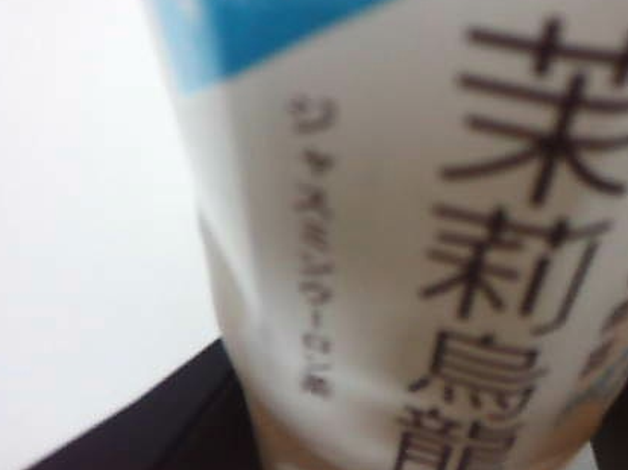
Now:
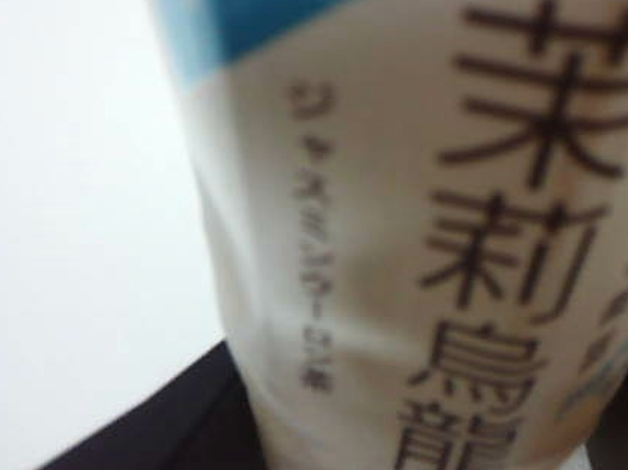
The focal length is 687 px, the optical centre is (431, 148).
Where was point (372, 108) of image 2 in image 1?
moved
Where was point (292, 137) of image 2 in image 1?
moved
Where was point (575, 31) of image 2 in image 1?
moved
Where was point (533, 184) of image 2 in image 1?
moved
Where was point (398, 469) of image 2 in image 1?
moved
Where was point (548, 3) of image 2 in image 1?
moved
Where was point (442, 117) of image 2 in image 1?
moved
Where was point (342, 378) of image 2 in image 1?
moved
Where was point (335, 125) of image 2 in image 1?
moved
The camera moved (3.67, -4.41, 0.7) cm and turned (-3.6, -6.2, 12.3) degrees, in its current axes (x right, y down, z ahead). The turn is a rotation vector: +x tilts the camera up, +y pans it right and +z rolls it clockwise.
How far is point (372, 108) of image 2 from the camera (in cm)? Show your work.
Same point in image 1: it moved, so can't triangulate
Estimated depth ≈ 4.4 cm
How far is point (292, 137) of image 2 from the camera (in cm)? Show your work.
Same point in image 1: it moved, so can't triangulate
Estimated depth ≈ 4.6 cm
